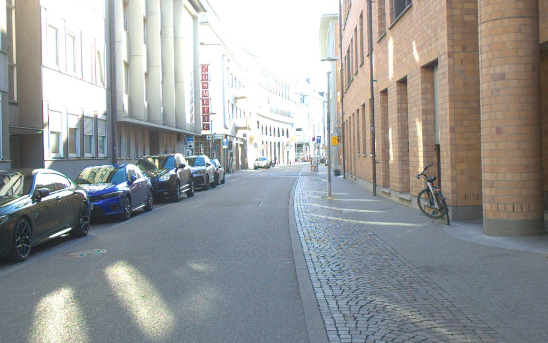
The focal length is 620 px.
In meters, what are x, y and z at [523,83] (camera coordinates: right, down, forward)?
(4.23, -1.42, 10.43)

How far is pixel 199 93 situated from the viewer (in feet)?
153

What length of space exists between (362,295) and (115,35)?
21460mm

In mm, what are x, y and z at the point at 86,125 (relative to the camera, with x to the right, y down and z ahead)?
(-6792, -1589, 22233)

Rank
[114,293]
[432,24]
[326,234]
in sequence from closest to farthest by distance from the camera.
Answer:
[114,293] → [326,234] → [432,24]

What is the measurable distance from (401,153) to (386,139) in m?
2.98

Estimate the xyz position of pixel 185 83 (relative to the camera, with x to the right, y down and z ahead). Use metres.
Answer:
(-5.79, -5.53, 40.20)

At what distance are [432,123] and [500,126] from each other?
5.02 meters

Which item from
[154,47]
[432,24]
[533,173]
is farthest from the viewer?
[154,47]

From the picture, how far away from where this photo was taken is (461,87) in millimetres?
13142

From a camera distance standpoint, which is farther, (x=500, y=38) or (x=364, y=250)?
(x=500, y=38)

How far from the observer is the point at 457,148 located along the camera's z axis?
1316 cm

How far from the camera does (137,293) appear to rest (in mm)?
6801

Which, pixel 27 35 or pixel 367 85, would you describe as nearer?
pixel 27 35

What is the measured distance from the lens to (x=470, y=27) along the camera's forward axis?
13.1 metres

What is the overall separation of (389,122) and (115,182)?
388 inches

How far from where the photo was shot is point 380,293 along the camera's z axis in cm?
674

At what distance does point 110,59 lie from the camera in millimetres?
25306

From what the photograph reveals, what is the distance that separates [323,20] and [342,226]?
156 ft

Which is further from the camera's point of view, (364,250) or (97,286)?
(364,250)

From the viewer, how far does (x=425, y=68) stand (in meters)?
15.4

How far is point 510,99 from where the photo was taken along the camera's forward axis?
10473 millimetres

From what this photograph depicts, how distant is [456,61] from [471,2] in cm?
122
